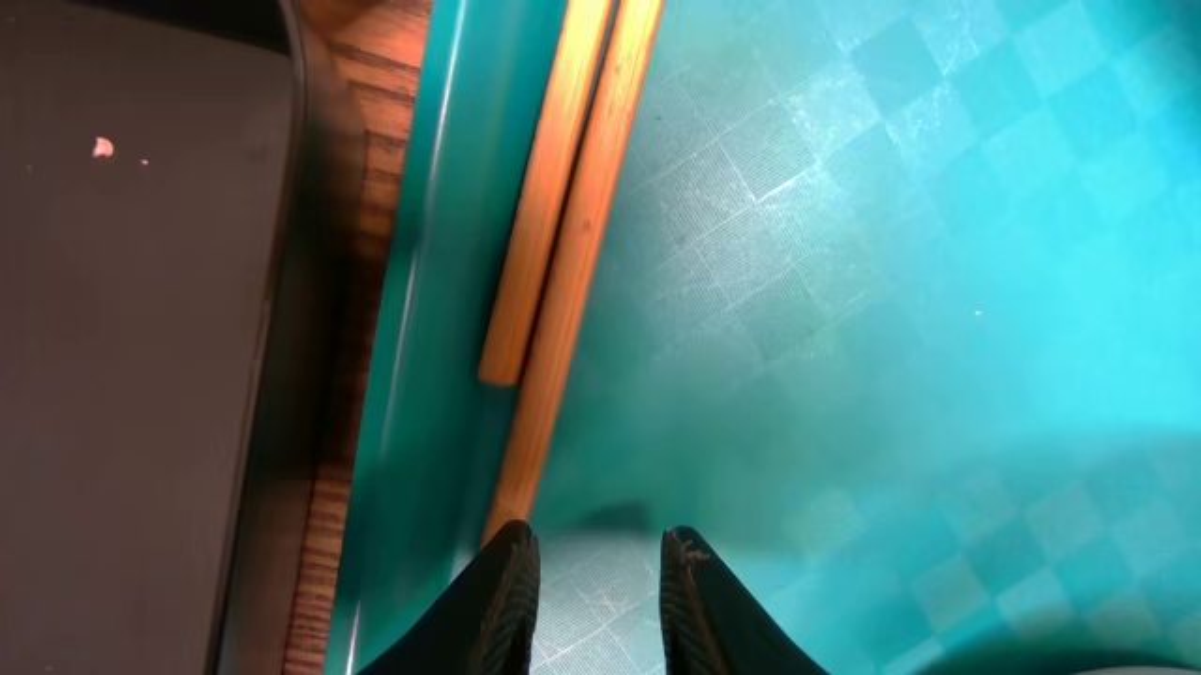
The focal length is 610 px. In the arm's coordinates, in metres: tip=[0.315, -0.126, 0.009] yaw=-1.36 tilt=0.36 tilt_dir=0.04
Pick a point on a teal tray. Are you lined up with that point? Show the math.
Teal tray: at (886, 387)
Where the gripper would land: (592, 519)
Gap right in the picture: about 0.053 m
Gap up in the picture: about 0.023 m
Picture right, in the arm's axes = (cos(yaw), sin(yaw)) = (cos(-1.36), sin(-1.36)) = (0.209, -0.978)
Picture up, in the arm's axes = (-sin(yaw), cos(yaw)) = (0.978, 0.209)
Move = gap right * picture right + gap up * picture up = 0.053 * (0.209, -0.978) + 0.023 * (0.978, 0.209) = (0.034, -0.047) m
Goal = tip + move = (0.315, -0.126) + (0.034, -0.047) = (0.349, -0.173) m
Length of the move = sqrt(0.034^2 + (-0.047)^2) = 0.058 m
Lined up (within 0.02 m)? 0.058 >= 0.02, so no
